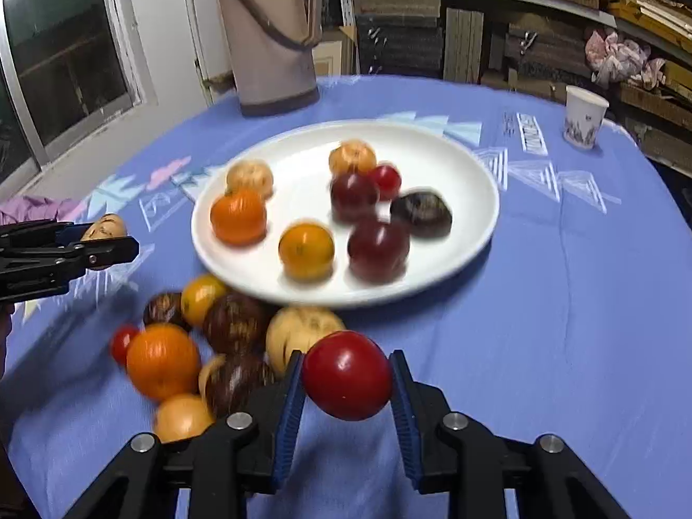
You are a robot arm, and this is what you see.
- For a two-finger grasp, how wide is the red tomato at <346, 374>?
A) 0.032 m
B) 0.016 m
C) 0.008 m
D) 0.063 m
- A
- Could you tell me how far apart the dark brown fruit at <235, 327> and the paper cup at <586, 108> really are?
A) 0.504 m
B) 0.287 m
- A
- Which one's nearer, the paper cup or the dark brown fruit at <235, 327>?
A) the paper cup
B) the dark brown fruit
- B
